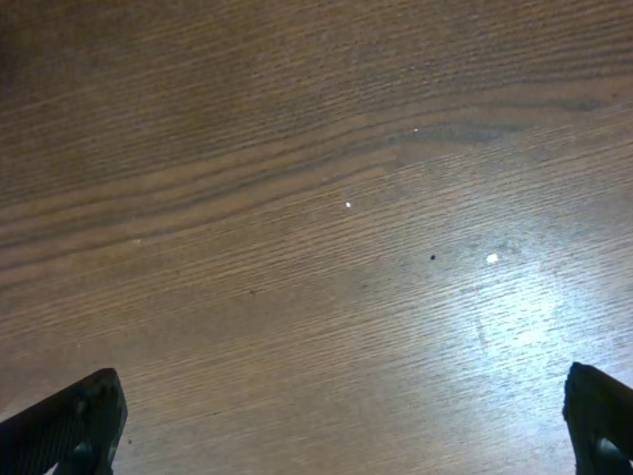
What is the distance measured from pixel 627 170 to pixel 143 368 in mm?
263

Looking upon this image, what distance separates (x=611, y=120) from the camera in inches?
7.81

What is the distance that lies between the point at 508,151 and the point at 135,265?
186mm

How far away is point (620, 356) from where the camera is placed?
23.6cm

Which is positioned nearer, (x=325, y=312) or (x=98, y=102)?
(x=98, y=102)

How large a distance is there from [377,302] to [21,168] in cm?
17.6

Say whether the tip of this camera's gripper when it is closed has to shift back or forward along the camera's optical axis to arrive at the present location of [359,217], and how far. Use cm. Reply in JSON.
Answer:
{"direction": "forward", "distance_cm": 11.0}

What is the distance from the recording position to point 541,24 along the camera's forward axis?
0.607ft

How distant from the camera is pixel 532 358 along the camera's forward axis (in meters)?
0.233

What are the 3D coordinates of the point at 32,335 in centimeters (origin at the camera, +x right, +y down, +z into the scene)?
(-13.9, 4.8, 21.3)

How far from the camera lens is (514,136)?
0.198 meters

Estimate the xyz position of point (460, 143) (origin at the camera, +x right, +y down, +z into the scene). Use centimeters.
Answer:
(6.8, -4.4, 19.8)

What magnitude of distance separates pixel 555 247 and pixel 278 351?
0.500 feet

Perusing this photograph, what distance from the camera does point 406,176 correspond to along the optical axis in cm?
20.1

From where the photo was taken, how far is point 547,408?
0.797 feet

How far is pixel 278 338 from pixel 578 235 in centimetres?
16.2

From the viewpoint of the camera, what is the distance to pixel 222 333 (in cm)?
21.8

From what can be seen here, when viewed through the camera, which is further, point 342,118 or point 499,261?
point 499,261

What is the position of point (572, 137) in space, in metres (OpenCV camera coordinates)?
(0.123, -0.048, 0.200)

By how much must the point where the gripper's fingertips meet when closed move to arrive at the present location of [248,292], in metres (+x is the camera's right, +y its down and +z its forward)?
(-0.036, -0.008, 0.118)

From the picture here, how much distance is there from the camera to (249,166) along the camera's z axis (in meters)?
0.196

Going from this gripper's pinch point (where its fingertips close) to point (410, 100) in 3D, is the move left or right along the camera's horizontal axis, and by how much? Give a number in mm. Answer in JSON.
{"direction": "right", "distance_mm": 40}

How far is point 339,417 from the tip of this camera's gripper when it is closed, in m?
0.156

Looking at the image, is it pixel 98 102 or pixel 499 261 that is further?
pixel 499 261

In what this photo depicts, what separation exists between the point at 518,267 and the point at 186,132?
0.575 feet
